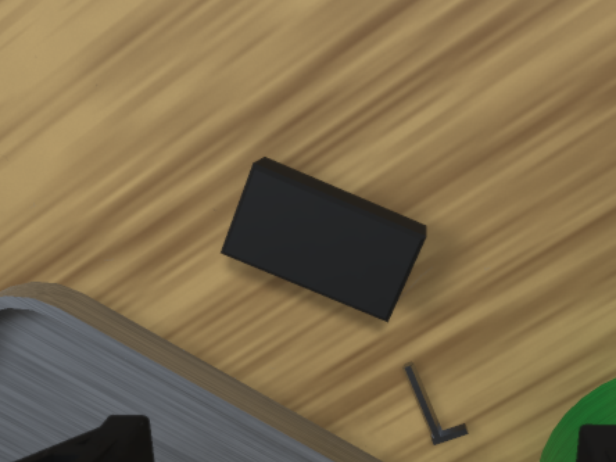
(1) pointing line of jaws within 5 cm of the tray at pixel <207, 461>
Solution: no
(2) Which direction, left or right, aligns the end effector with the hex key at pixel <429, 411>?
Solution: The answer is right.
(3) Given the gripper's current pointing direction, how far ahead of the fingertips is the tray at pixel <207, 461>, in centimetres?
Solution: Around 10.6 cm to go.
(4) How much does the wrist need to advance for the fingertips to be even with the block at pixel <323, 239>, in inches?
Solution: 3.7 in in the pointing direction.
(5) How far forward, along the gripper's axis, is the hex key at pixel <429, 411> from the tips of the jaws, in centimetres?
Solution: Approximately 10.5 cm.
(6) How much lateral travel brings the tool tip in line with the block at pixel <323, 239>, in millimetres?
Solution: Approximately 20 mm left.
